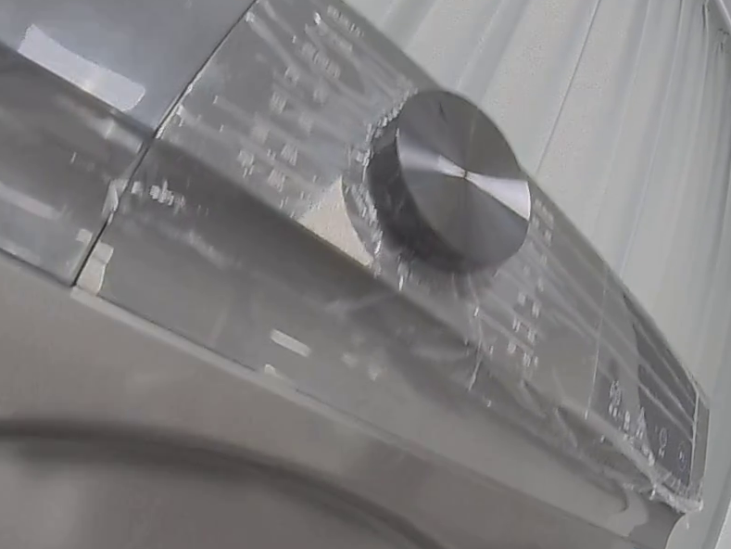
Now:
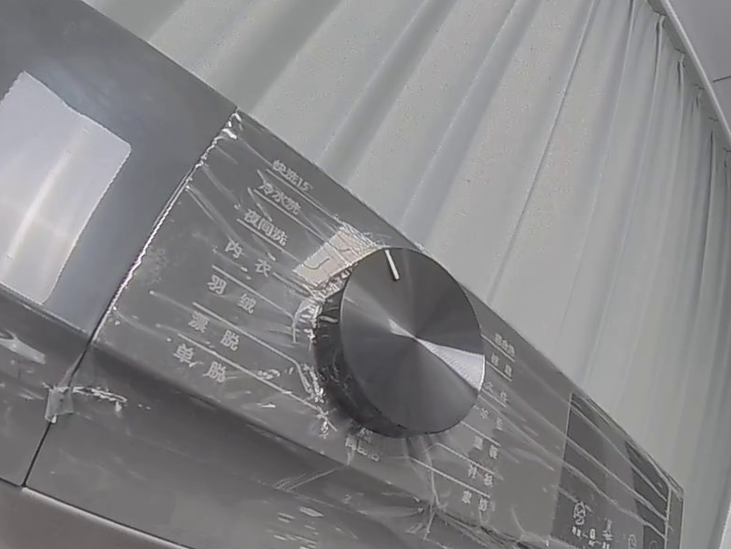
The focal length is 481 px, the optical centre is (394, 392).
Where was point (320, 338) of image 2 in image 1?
[373, 163]
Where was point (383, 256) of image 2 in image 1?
[431, 95]
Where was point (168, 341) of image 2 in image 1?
[230, 145]
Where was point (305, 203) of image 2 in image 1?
[357, 46]
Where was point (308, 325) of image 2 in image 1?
[362, 151]
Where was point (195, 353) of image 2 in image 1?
[255, 160]
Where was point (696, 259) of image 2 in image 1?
[717, 205]
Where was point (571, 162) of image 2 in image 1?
[593, 98]
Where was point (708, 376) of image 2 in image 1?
[726, 324]
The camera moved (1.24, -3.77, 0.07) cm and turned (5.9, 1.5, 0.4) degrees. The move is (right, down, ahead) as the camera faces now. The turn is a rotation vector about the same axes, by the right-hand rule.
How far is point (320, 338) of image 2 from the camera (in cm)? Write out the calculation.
Match in image 1: (373, 163)
Lens distortion: too large to triangulate
Depth ≈ 13.9 cm
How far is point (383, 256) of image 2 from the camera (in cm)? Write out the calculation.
Match in image 1: (431, 95)
Lens distortion: too large to triangulate
Depth ≈ 14.8 cm
